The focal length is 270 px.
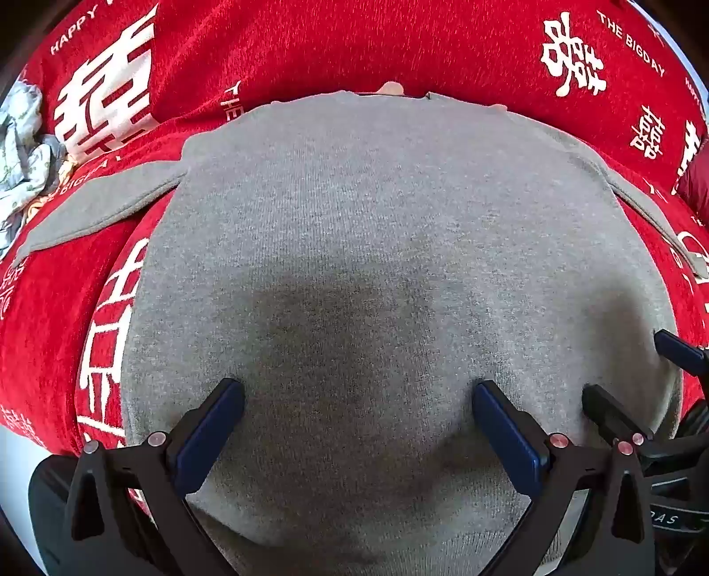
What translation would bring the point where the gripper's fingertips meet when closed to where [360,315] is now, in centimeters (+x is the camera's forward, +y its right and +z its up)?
(0.4, 0.2, 2.8)

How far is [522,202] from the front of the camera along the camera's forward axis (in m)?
0.179

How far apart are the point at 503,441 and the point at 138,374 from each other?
18.1 cm

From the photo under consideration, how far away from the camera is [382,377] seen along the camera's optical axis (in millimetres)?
121

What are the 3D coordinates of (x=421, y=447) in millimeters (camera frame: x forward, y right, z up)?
(108, 28, -64)

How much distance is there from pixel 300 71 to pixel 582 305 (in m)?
0.423

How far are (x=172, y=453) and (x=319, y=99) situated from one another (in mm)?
369

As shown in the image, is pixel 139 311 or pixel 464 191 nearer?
pixel 139 311

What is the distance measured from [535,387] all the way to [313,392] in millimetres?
113

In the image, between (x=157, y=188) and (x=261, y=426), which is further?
(x=157, y=188)

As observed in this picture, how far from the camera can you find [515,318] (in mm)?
134

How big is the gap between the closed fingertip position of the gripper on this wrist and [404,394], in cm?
2.6

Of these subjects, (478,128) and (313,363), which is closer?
(313,363)

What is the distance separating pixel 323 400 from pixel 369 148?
7.66 inches

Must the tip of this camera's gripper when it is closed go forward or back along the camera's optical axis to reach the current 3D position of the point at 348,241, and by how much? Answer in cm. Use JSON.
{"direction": "forward", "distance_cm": 2.4}

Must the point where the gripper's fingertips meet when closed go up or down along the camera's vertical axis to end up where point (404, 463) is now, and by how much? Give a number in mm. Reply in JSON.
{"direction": "down", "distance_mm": 36}

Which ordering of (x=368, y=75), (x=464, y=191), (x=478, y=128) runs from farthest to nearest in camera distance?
1. (x=368, y=75)
2. (x=478, y=128)
3. (x=464, y=191)

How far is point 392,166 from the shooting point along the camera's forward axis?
0.190m

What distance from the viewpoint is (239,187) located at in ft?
0.593

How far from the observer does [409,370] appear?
4.82 inches

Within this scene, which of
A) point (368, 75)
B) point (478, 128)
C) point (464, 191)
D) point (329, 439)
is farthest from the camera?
point (368, 75)

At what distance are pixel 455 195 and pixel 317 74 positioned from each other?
0.300 m

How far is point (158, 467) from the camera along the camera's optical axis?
0.176 feet

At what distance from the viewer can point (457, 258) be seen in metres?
0.151

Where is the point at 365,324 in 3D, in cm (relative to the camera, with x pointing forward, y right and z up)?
(13.2, 0.4, -1.1)

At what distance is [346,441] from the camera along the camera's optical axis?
0.109 metres

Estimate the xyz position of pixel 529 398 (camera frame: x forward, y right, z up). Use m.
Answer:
(0.114, 0.088, -0.049)
